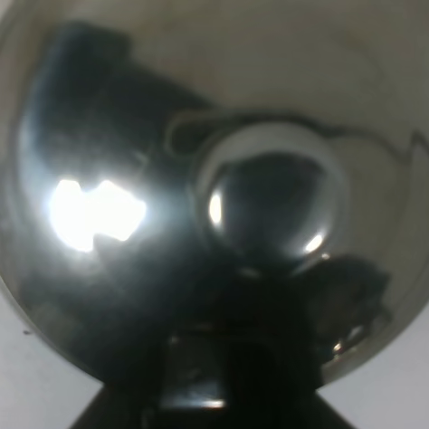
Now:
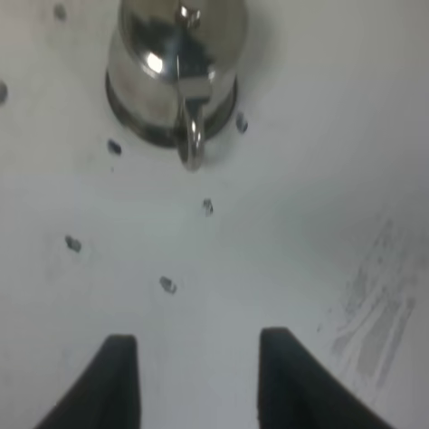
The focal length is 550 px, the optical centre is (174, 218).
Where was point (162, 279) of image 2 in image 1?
out of view
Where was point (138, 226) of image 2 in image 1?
out of view
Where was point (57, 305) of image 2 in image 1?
out of view
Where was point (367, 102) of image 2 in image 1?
out of view
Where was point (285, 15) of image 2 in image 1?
out of view
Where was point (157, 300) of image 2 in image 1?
out of view
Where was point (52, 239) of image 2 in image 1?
out of view
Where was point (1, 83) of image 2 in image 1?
out of view
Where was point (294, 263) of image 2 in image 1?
out of view
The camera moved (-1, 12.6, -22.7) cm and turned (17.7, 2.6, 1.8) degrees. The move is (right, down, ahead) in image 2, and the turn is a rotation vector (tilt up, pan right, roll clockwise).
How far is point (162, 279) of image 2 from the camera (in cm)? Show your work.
In image 1: out of view, so can't triangulate
Depth by eye ≈ 37.5 cm
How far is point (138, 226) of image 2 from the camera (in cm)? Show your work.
In image 1: out of view, so can't triangulate
Depth by eye ≈ 38.0 cm
